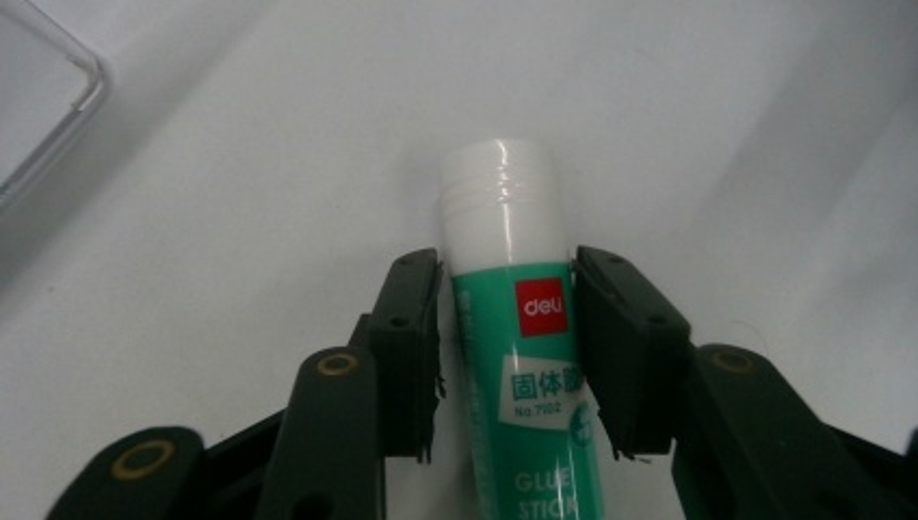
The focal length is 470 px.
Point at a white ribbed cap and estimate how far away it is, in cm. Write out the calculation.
Position in the image: (499, 191)
Edges: (492, 142), (507, 264)
Size in the image = sqrt((507 - 492)^2 + (264 - 142)^2) = 123 px
Actual size ≈ 2.3 cm
Distance from the camera = focal length * actual size / size in the image = 470 * 2.3 / 123 = 8.8 cm
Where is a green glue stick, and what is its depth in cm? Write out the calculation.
Position in the image: (533, 451)
Edges: (462, 340), (573, 326)
Size in the image = sqrt((573 - 462)^2 + (340 - 326)^2) = 112 px
Actual size ≈ 2.0 cm
Distance from the camera = focal length * actual size / size in the image = 470 * 2.0 / 112 = 8.4 cm
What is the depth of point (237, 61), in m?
0.117
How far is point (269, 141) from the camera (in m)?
0.115
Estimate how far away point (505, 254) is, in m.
0.094
